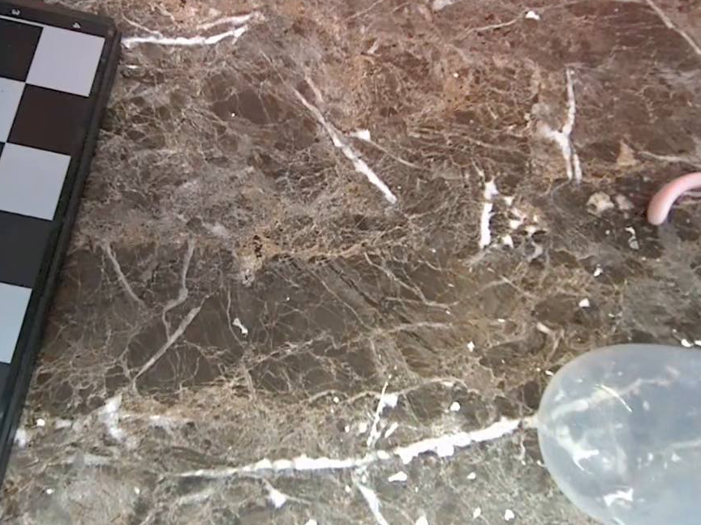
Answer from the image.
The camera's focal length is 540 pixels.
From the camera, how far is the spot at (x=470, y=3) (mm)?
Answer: 355 mm, roughly.
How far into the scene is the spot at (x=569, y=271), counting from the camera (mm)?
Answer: The spot at (x=569, y=271) sits about 322 mm away.
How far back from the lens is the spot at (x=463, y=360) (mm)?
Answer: Maybe 297 mm.
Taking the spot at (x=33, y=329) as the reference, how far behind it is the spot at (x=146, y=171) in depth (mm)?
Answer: Estimated 52 mm.
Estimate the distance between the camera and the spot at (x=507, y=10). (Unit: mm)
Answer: Roughly 359 mm from the viewpoint.
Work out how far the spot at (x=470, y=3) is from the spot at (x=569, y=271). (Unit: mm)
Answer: That's roughly 169 mm.
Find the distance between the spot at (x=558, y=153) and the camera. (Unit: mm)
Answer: 340 mm, roughly.
